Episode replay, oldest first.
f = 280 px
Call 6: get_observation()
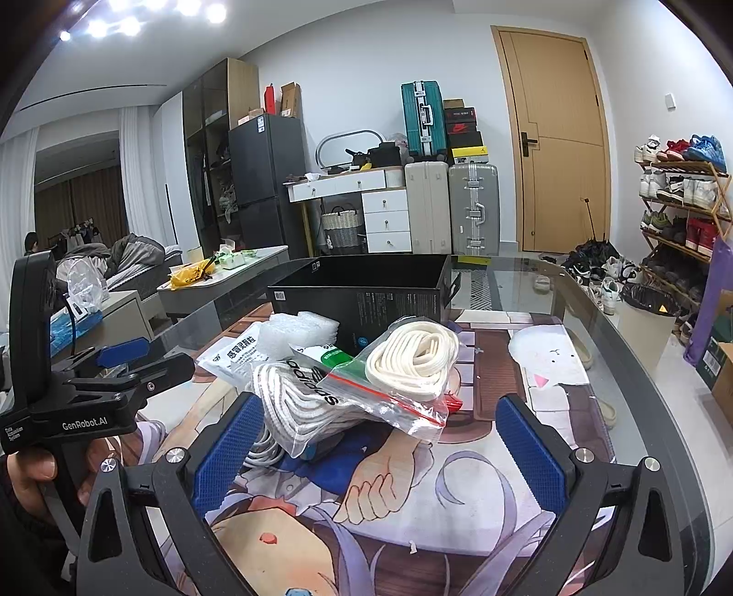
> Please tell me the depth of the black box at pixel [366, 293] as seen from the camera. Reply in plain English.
That's 244 millimeters.
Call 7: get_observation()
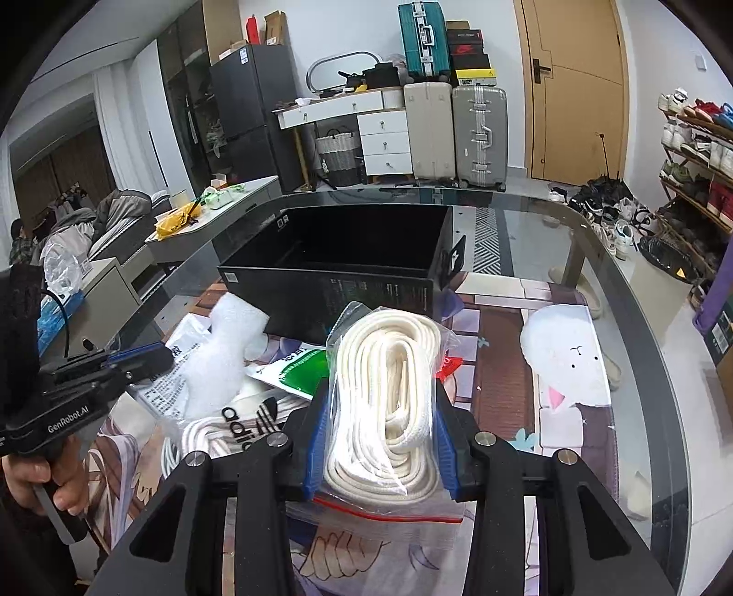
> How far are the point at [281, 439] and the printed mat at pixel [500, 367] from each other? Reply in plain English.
Approximately 164 millimeters.
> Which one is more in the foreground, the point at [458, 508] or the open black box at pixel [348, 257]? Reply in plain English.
The point at [458, 508] is closer to the camera.
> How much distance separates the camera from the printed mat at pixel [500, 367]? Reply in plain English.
Estimated at 190 millimeters.
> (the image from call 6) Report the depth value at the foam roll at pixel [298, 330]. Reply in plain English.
Approximately 202 millimeters.
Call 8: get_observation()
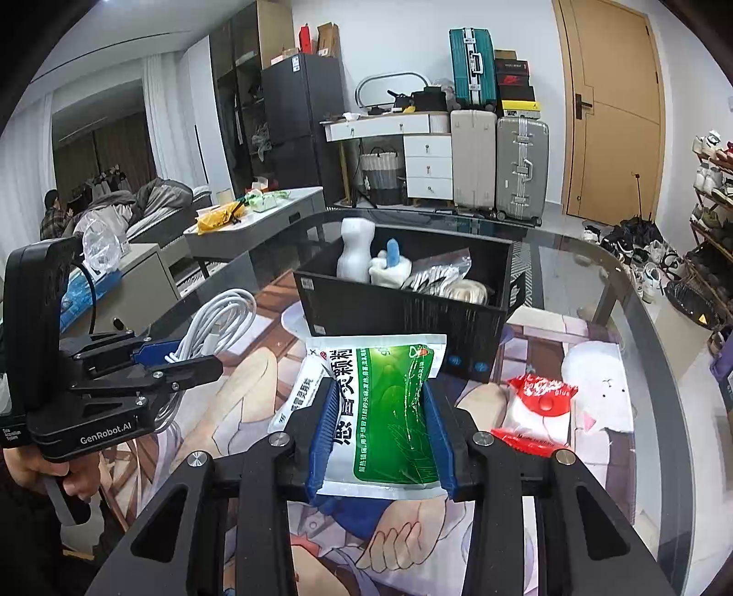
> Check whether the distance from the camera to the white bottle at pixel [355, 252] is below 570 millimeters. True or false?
true
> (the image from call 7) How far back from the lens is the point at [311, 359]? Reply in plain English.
Its depth is about 173 millimeters.
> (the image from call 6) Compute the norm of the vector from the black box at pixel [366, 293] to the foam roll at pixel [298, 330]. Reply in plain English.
Roughly 72 millimeters in a straight line.
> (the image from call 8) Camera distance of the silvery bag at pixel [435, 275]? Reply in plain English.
I'd say 267 millimeters.
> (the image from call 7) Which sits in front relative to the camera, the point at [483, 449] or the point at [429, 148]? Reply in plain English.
Pretty sure it's the point at [483, 449].
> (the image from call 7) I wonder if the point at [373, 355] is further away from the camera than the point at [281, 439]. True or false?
true
